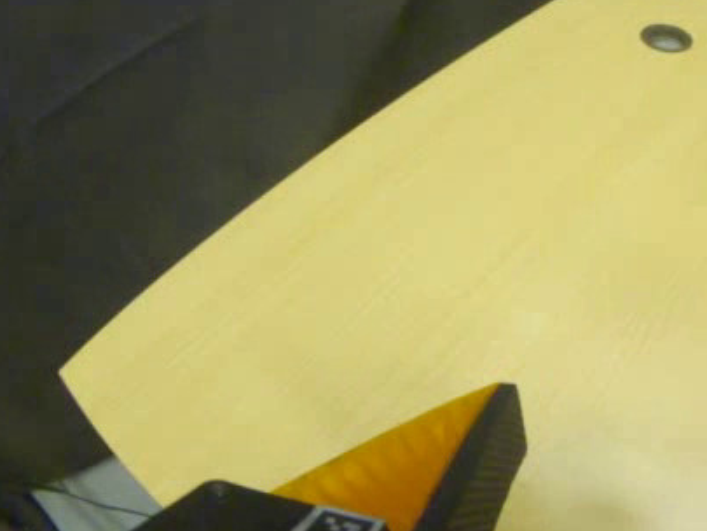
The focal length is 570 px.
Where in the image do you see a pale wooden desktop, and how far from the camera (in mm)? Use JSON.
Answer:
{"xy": [582, 234], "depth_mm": 381}

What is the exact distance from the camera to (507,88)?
1.603 ft

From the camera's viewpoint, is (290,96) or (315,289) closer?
(315,289)

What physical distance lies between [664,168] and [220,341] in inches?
15.23

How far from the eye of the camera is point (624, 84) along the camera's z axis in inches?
17.95

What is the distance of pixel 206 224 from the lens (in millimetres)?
943

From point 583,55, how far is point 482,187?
22.4cm

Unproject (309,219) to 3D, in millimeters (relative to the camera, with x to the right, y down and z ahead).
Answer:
(-35, -39, 454)

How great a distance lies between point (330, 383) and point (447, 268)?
0.414ft

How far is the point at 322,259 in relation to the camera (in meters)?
0.431

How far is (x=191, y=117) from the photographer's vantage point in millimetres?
783

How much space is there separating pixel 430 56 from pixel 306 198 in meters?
0.684

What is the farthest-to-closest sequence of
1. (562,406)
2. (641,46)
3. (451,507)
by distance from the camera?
(641,46), (562,406), (451,507)

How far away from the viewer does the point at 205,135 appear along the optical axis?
0.823 metres

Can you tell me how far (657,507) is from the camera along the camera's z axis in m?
0.271

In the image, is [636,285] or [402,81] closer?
[636,285]

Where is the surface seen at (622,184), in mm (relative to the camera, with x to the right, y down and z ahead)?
(210, -71, 395)

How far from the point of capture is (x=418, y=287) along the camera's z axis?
39.7 cm
